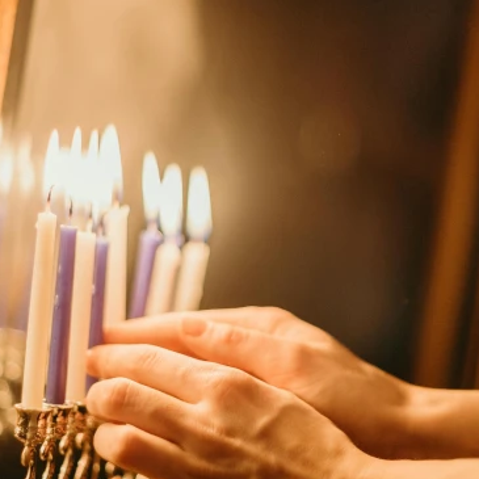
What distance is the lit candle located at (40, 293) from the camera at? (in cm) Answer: 63.7
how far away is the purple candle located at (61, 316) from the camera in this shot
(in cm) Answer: 66.0
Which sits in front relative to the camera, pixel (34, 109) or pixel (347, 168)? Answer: pixel (34, 109)
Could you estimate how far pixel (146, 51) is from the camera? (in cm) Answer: 82.5
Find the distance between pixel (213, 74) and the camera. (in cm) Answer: 86.2
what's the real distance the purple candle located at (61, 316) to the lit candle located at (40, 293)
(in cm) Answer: 2.8
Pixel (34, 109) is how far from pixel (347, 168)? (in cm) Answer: 26.7
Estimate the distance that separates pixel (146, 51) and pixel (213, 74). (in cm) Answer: 5.6
